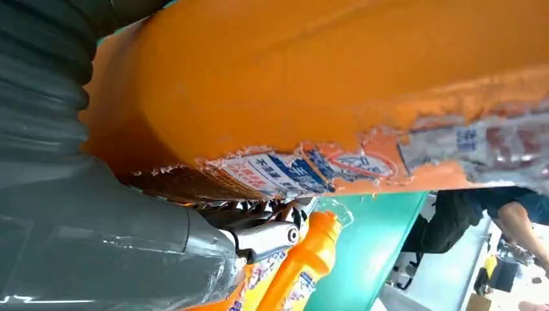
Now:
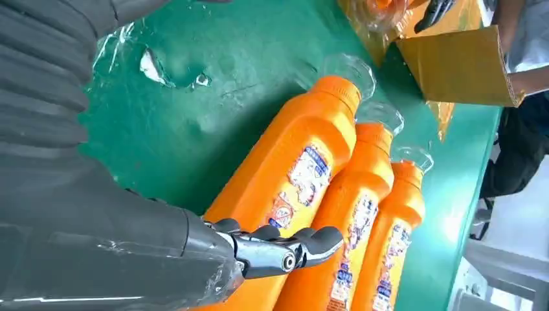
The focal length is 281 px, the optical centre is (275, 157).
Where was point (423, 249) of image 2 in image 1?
[334, 295]
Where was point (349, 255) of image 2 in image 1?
[245, 295]
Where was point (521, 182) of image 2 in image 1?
[447, 243]
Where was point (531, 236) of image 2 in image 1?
[444, 295]
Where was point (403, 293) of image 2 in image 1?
out of view
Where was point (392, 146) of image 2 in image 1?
hidden
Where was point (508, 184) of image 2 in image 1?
[434, 244]
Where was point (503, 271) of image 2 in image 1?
out of view
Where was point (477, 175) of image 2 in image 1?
[401, 234]
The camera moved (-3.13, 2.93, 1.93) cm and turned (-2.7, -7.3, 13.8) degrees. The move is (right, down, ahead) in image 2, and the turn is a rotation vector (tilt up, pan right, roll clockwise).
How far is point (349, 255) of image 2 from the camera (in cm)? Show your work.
In image 1: (245, 295)
Lens distortion: small
Without the rotation = (245, 295) rotated by (2.7, 7.3, -13.8) degrees = (312, 278)
Parallax in x = 312 - 349 = -37 px
Pixels from centre = 312 - 275 = 37 px
Depth = (focal length * move right - pixels from centre * move ahead) / parallax = (281 * (-3.13) - 37 * 1.93) / (-37) = (-879.53 - 71.41) / (-37) = -950.94 / (-37) = 25.7 cm
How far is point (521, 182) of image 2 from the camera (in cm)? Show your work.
In image 1: (447, 243)
Lens distortion: small
Without the rotation = (447, 243) rotated by (2.7, 7.3, -13.8) degrees = (514, 185)
Parallax in x = 514 - 521 = -7 px, too small to triangulate
Depth: about 150.2 cm
